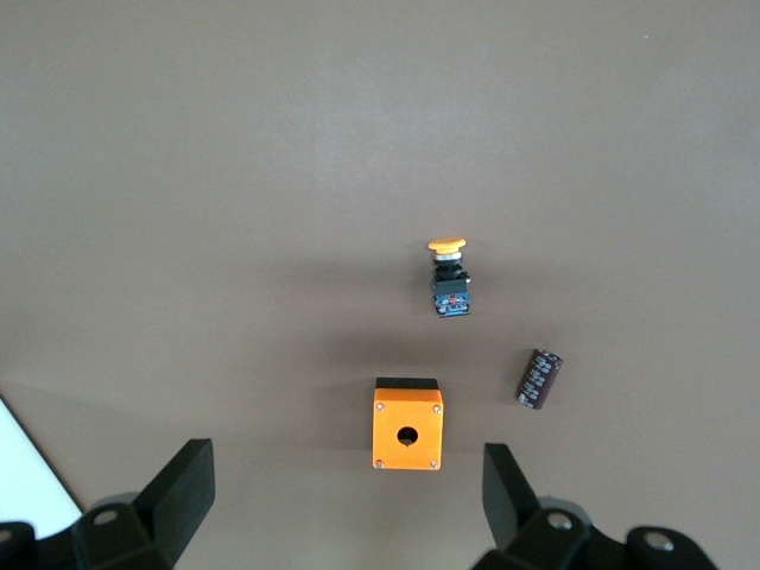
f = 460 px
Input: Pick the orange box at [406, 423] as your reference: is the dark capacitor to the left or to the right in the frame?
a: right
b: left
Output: a: right
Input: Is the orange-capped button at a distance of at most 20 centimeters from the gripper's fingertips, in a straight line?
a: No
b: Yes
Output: a: No
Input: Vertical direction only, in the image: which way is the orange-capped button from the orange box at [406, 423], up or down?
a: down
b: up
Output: b: up
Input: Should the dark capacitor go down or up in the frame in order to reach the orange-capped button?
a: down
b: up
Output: b: up
